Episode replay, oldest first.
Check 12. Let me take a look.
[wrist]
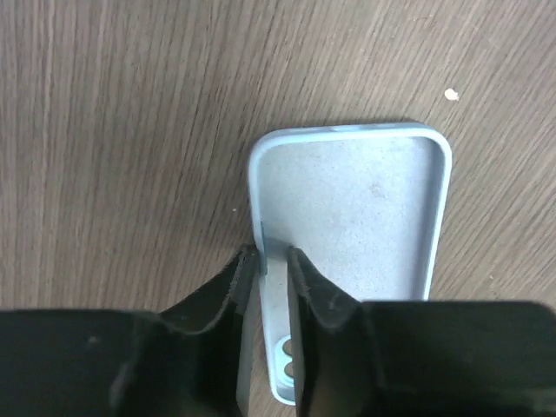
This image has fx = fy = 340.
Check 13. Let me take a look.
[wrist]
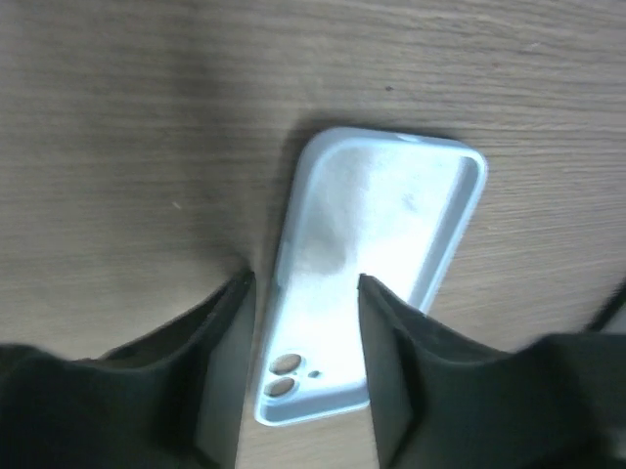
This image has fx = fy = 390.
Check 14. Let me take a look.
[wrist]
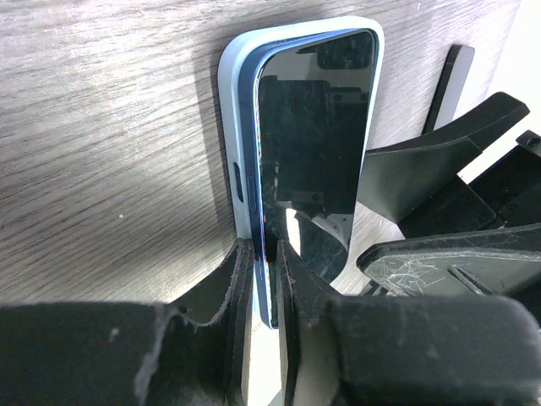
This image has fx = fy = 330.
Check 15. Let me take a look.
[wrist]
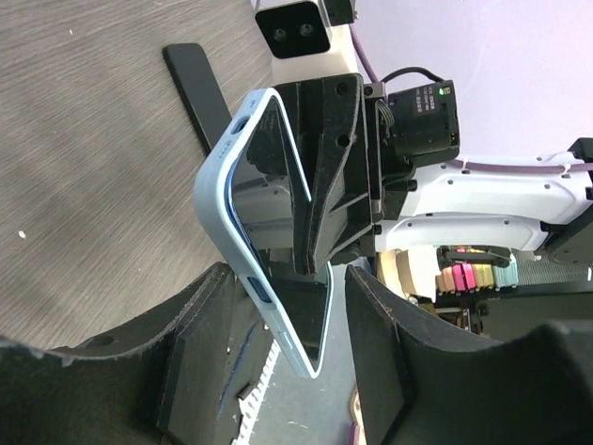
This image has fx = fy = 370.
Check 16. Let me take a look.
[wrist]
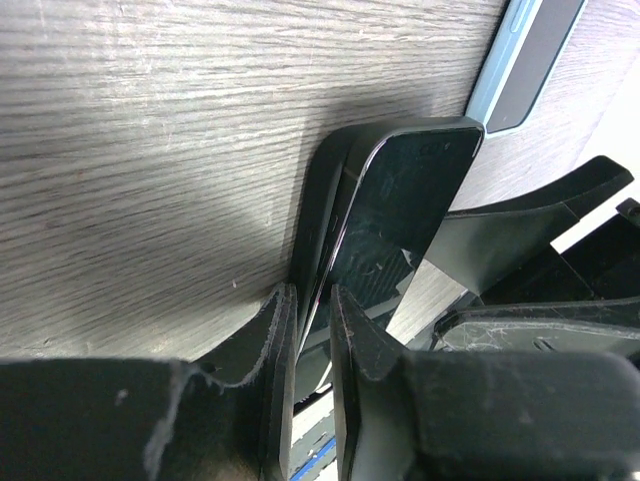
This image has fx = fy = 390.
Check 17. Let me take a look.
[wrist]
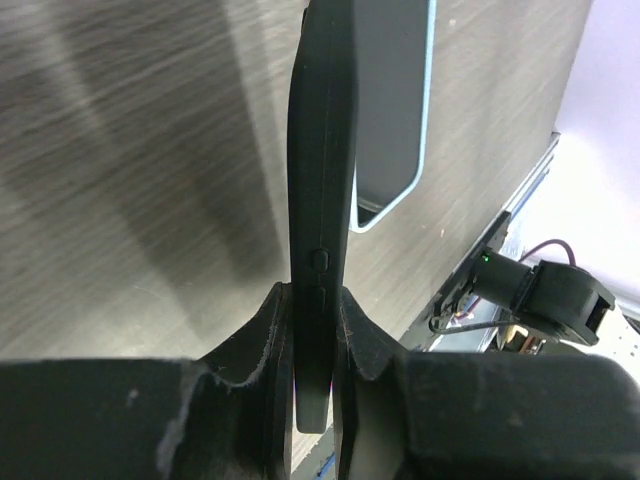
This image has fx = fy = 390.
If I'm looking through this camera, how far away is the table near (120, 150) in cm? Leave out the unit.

11.9

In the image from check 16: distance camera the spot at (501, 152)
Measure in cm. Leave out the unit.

27.4

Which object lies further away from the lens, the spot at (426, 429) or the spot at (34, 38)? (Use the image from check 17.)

spot at (34, 38)

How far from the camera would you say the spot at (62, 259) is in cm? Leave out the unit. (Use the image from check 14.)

9.5

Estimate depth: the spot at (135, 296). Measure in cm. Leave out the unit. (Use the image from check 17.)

14.5

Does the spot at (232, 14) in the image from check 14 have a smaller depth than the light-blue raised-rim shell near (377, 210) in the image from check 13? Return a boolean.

True

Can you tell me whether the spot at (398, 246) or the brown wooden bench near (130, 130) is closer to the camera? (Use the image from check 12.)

brown wooden bench near (130, 130)

